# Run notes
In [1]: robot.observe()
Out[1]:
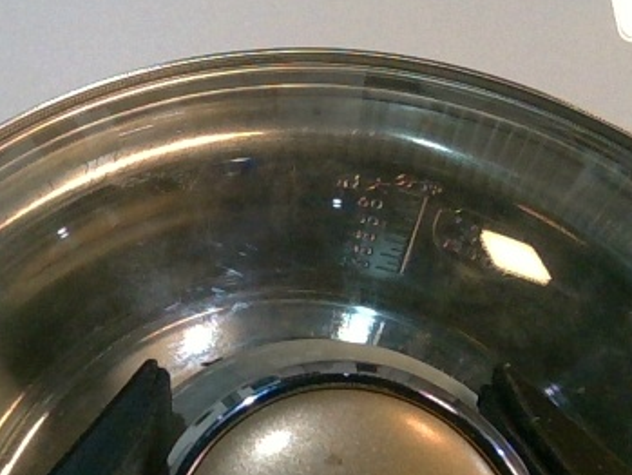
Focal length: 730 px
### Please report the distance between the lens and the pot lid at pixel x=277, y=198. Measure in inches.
approx. 8.0 inches

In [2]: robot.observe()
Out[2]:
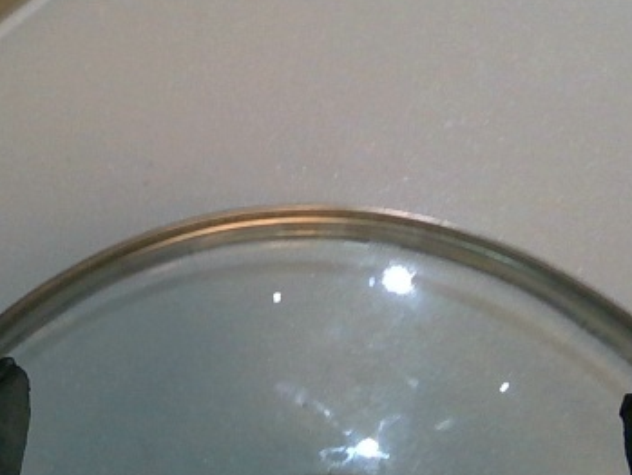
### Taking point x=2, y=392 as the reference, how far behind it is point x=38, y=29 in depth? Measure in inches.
approx. 7.9 inches

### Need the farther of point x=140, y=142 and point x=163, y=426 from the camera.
point x=140, y=142

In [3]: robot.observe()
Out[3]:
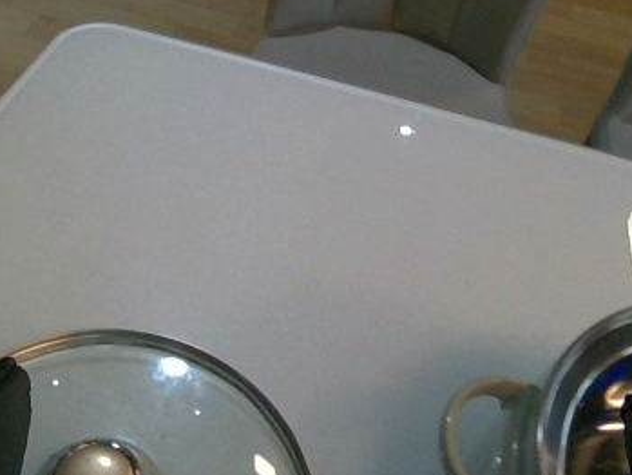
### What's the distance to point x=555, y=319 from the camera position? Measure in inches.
approx. 22.0 inches

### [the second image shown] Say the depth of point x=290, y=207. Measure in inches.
approx. 9.2 inches

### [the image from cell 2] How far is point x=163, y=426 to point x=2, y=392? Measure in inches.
approx. 4.4 inches

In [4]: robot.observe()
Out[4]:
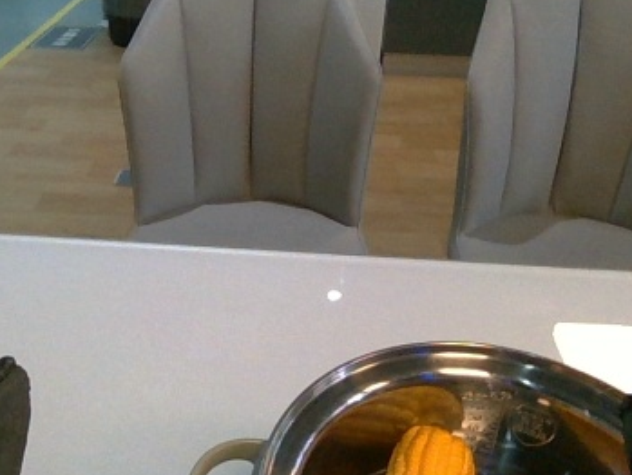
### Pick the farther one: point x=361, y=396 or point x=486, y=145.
point x=486, y=145

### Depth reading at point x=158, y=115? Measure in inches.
approx. 52.9 inches

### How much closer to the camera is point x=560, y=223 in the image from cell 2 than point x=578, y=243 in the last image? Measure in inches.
46.8 inches

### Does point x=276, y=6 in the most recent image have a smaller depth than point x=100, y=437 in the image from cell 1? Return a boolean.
false

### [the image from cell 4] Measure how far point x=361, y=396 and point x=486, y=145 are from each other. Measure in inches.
approx. 40.2 inches

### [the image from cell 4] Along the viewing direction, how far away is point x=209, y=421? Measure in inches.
approx. 22.8 inches

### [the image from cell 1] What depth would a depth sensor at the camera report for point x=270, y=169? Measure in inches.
approx. 7.9 inches

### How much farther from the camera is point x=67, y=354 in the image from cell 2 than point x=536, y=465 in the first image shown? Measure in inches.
5.0 inches

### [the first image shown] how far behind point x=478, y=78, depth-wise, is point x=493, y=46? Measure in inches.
approx. 7.8 inches

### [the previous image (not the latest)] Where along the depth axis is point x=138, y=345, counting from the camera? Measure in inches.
approx. 18.3 inches

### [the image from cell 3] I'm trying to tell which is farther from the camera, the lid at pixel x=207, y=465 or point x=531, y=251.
point x=531, y=251

